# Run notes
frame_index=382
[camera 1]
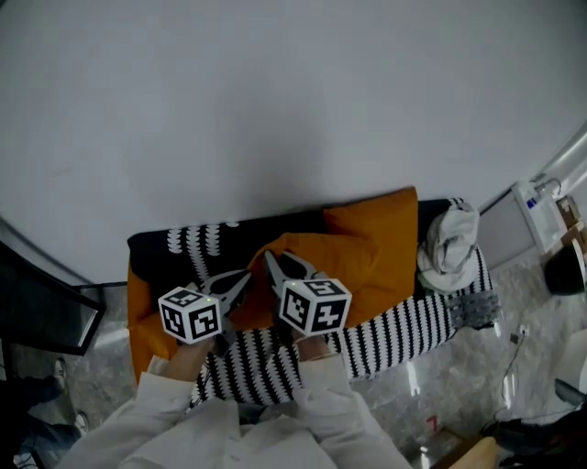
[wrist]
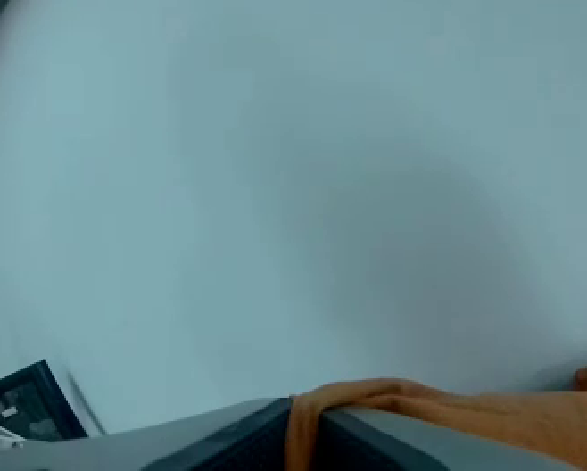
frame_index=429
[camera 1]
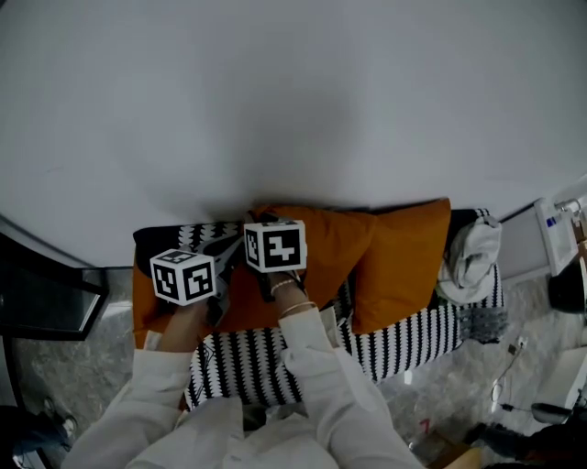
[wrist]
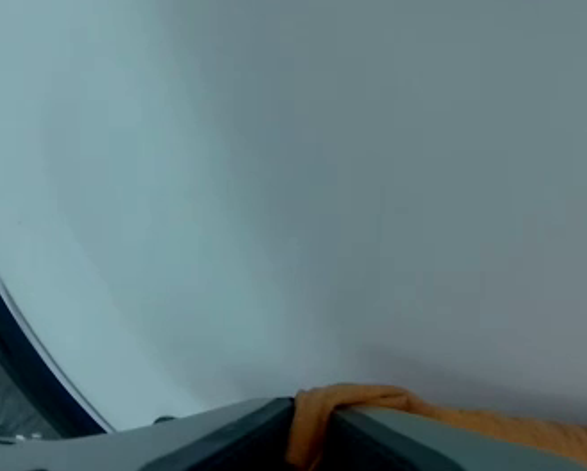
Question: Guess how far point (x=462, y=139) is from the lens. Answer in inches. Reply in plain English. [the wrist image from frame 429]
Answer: It's roughly 5.0 in from the lens.

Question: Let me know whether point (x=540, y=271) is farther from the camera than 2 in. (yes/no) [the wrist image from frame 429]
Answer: yes

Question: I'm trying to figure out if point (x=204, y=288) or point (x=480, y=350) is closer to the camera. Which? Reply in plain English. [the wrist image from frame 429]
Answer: Point (x=480, y=350) sits closer.

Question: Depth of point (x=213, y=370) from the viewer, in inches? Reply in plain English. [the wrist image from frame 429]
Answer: Roughly 11.0 in.

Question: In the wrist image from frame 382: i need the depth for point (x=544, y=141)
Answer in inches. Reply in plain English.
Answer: I'd estimate 9.8 in.

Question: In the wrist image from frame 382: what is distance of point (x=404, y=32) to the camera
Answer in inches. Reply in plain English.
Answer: The depth is 11.6 in.

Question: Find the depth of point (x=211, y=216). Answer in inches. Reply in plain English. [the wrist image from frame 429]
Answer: 8.0 in from the camera.

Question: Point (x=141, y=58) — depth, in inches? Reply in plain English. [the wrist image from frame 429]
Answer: Approximately 6.9 in.

